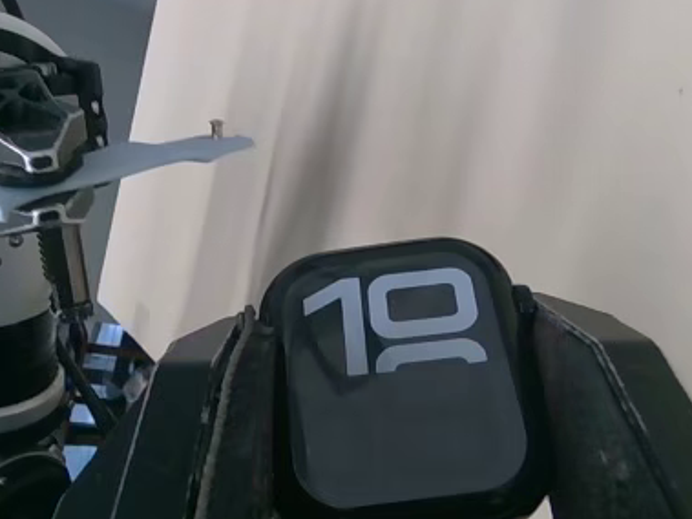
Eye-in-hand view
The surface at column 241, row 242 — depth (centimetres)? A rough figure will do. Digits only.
38

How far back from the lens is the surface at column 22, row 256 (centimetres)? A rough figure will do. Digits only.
29

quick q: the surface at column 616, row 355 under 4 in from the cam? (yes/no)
yes

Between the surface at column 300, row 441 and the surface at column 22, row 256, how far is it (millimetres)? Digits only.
239

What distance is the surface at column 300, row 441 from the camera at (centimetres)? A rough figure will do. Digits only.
8

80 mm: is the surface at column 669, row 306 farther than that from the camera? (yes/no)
yes

